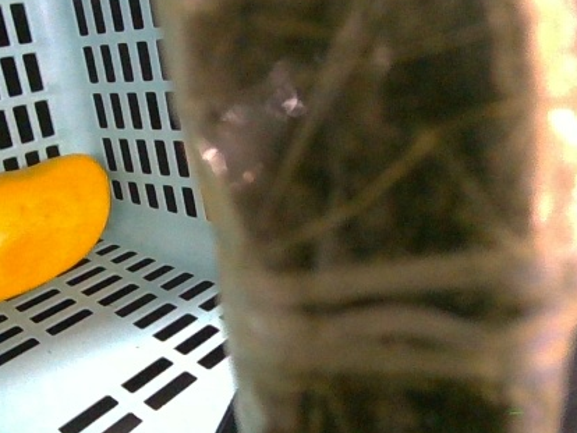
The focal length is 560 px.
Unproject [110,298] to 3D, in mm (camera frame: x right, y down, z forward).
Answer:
(-90, 41, 276)

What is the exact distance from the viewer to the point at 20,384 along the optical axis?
0.227m

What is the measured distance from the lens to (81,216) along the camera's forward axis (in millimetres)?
294

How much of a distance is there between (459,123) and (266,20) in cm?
3.4

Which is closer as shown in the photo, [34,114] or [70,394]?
[70,394]

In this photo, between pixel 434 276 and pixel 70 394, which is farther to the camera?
pixel 70 394

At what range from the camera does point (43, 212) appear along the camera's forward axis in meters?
0.278

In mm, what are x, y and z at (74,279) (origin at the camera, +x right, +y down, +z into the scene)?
(-114, 33, 290)

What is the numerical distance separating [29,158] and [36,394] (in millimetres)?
141

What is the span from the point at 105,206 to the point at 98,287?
0.050 m

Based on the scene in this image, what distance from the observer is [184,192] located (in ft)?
0.950

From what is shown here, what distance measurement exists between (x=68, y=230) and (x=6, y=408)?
0.329 feet

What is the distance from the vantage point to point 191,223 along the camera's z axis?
0.293 meters

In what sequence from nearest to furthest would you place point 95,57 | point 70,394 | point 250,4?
point 250,4 < point 70,394 < point 95,57

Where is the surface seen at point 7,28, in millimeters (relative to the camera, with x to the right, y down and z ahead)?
(-148, -99, 283)

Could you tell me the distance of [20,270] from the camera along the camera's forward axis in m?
0.271

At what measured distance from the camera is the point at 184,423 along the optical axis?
21.4cm

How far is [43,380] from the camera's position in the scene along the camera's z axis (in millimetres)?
230

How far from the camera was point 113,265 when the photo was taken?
30.4cm

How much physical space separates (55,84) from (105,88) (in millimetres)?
33

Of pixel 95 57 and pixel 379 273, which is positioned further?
pixel 95 57

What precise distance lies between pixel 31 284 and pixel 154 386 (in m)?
0.097

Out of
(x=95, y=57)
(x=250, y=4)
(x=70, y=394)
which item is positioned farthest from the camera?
(x=95, y=57)
